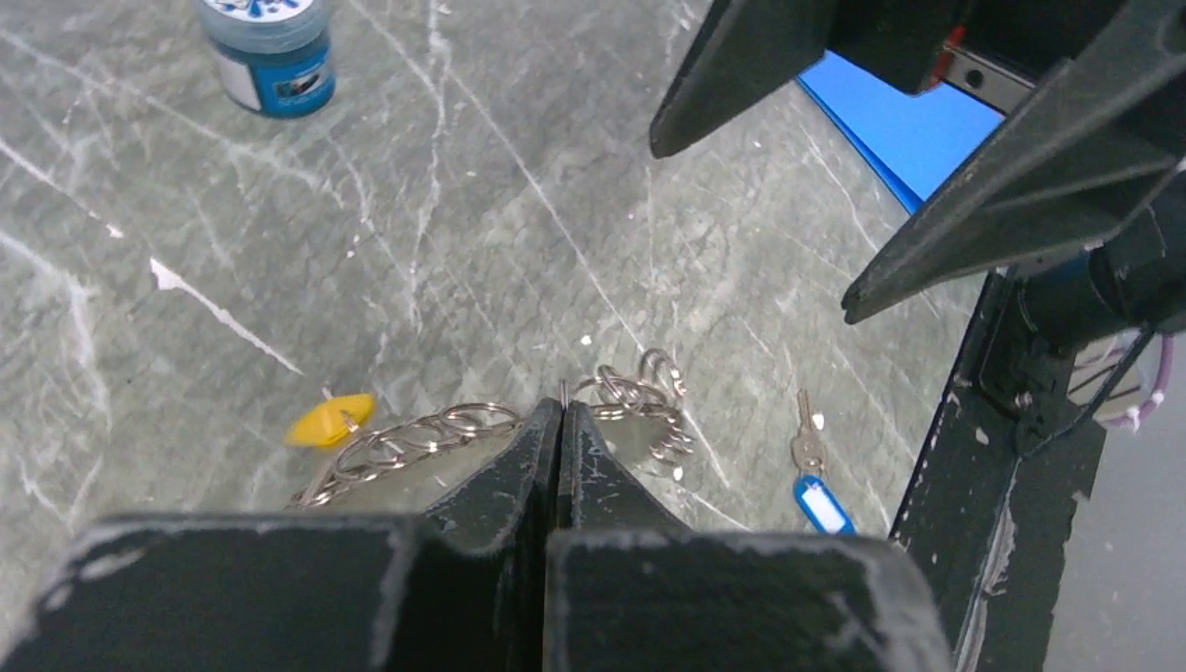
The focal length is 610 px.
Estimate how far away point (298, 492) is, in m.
0.295
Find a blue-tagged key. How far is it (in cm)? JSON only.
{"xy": [821, 507], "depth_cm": 36.3}
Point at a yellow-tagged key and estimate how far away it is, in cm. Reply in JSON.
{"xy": [319, 430], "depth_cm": 30.6}
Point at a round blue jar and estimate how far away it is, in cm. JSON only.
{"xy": [269, 34], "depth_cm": 31.1}
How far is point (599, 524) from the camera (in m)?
0.076
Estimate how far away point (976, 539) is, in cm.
38.7
